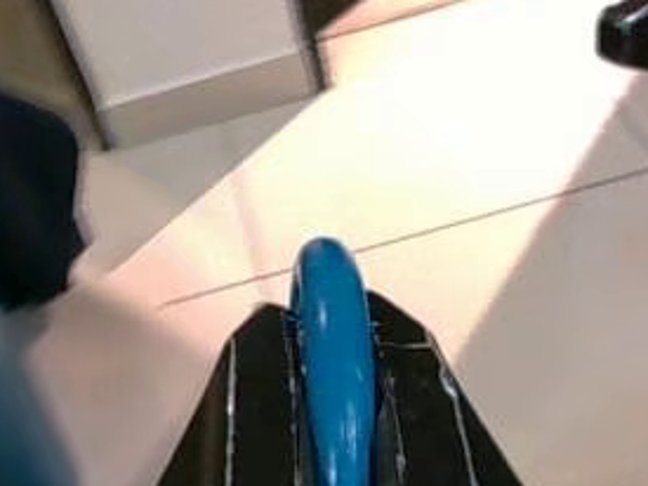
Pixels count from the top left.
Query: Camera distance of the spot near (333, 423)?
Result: 80 millimeters
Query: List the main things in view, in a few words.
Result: Tiled floor, white wall with baseboard, shiny blue rounded object, black gripper parts, dark blurry shapes at the edges
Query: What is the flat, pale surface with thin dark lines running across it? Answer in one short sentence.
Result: It looks like a tiled floor.
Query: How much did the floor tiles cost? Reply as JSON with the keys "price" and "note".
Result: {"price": null, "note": "The photo doesn't show what the tiles cost."}
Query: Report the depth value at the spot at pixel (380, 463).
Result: 78 millimeters
